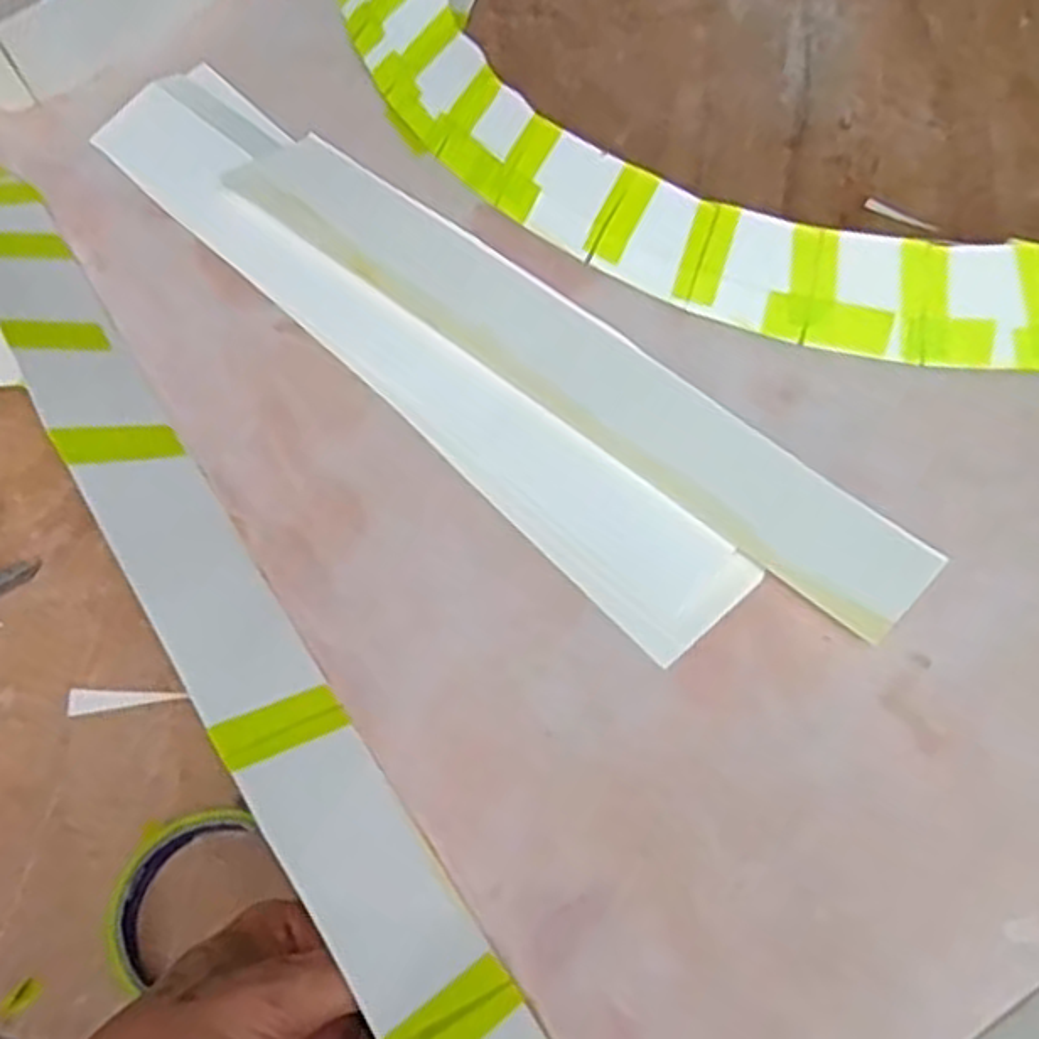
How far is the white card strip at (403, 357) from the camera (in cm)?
43.5
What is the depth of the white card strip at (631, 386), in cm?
42.3
